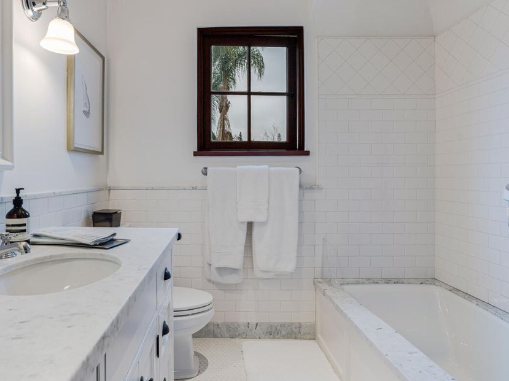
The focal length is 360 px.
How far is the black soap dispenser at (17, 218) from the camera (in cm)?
119.4
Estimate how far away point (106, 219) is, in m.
2.12
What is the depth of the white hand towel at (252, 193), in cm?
232.0
